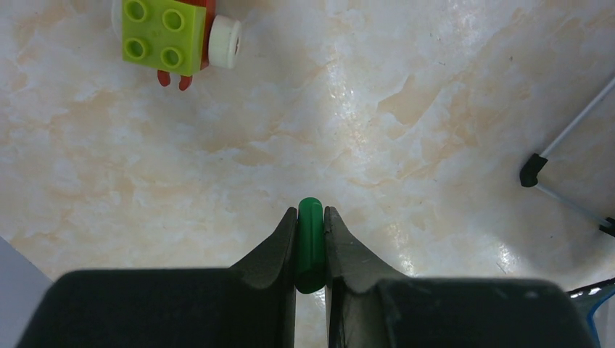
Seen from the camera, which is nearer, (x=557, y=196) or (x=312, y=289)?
(x=312, y=289)

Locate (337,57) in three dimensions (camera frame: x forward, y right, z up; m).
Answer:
(0.195, 0.016, 0.073)

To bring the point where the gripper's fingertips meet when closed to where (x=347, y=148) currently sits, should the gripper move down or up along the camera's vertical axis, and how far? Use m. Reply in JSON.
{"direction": "up", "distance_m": 0.037}

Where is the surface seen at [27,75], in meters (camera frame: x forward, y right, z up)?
(0.192, -0.176, 0.061)

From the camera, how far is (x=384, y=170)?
0.763 feet

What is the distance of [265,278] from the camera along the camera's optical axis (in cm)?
7.0

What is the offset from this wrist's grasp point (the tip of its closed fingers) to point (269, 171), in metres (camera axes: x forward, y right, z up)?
(0.080, -0.032, 0.021)

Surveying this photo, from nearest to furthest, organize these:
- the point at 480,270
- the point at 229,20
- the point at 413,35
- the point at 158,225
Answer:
the point at 229,20 < the point at 413,35 < the point at 158,225 < the point at 480,270

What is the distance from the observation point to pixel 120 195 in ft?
0.764

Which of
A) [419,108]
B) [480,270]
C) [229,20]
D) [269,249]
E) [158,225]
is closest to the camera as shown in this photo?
[269,249]

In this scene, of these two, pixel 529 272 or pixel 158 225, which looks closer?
pixel 158 225

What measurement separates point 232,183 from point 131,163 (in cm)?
7.2

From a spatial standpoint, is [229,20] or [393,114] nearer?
[229,20]

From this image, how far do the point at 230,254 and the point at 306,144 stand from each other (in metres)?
0.117

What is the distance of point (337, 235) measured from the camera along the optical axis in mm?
106

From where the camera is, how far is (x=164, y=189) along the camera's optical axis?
23.2 centimetres

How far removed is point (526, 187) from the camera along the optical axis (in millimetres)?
238

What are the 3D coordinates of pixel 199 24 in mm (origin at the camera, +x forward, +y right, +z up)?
(150, -54, 72)

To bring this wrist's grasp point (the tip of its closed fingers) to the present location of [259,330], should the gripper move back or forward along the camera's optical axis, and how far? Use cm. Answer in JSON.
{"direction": "back", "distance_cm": 9.4}

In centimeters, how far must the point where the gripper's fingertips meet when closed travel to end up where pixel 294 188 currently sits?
8.9

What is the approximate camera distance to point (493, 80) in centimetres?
20.5

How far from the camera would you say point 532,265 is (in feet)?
0.933

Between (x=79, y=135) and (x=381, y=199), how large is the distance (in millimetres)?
219

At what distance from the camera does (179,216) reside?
243 mm

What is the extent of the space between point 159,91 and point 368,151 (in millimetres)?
145

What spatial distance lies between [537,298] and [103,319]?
44 millimetres

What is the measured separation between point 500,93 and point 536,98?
2.7 centimetres
